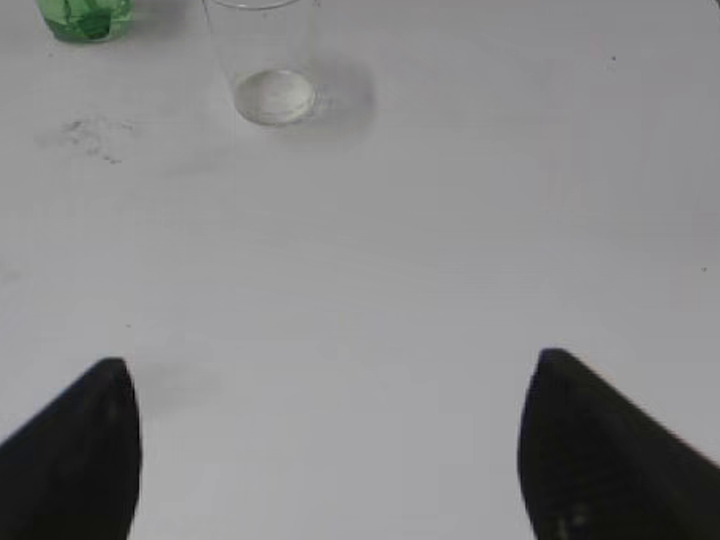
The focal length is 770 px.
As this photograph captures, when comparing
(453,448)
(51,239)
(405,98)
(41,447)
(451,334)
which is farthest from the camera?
(405,98)

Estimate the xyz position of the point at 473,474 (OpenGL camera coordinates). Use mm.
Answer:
(51, -91, -350)

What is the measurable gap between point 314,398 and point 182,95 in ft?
0.76

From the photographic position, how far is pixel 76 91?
0.50m

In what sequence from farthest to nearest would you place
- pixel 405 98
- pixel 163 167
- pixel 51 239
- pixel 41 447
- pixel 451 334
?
pixel 405 98
pixel 163 167
pixel 51 239
pixel 451 334
pixel 41 447

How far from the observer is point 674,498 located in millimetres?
83

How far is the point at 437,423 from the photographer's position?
0.36m

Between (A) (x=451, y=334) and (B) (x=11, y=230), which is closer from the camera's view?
(A) (x=451, y=334)

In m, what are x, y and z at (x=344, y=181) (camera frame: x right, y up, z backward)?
(-0.009, 0.052, -0.451)

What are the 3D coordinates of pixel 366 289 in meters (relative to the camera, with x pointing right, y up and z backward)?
(0.003, -0.010, -0.407)

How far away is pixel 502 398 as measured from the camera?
1.221 ft

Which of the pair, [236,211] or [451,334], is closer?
[451,334]

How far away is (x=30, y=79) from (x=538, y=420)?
1.564ft

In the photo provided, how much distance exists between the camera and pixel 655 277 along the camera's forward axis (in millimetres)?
413

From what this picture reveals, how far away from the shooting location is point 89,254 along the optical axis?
41.9 cm

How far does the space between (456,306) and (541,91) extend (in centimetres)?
17.6

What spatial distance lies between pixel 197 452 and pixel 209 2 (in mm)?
233

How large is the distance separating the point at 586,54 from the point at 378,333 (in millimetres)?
256

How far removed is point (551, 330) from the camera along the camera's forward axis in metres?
0.39

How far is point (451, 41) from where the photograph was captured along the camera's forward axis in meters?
0.53

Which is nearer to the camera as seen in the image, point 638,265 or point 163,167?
point 638,265

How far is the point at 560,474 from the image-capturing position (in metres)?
0.11

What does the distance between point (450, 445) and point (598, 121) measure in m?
0.24
